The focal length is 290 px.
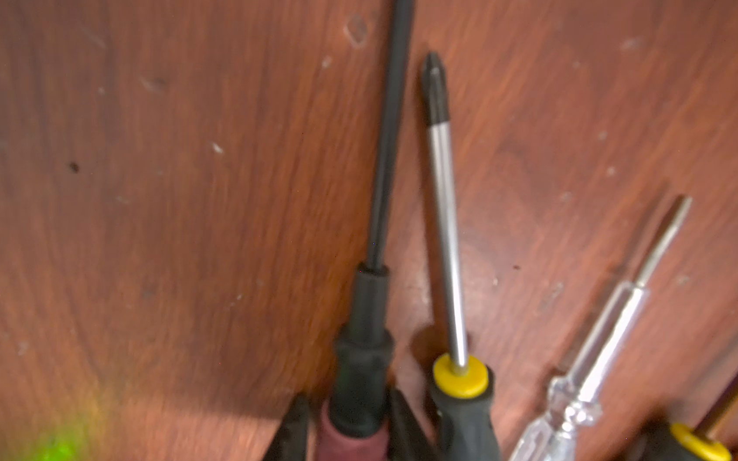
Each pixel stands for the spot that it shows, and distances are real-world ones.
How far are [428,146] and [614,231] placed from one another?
57mm

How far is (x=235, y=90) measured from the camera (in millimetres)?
60

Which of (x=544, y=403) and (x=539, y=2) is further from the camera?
(x=544, y=403)

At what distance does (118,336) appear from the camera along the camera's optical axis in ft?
0.256

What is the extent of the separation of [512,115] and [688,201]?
0.176 ft

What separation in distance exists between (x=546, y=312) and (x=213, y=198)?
0.318ft

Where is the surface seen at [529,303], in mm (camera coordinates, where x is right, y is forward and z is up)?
(46, 88, -20)

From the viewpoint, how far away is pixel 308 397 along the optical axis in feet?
0.303

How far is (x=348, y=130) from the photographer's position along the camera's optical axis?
0.066 metres

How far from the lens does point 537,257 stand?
0.083 m

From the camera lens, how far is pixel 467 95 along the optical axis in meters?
0.066

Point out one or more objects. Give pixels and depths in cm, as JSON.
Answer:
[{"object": "screwdriver", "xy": [356, 440], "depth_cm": 7.8}]

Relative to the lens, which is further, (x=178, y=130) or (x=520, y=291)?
(x=520, y=291)

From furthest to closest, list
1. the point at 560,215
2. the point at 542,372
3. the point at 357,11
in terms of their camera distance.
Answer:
the point at 542,372 → the point at 560,215 → the point at 357,11

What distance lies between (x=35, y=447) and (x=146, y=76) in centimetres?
11.9

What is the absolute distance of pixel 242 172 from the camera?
0.066 metres

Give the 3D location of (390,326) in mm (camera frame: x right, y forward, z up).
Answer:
(6, 87, -27)

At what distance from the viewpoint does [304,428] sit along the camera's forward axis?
7.6 centimetres
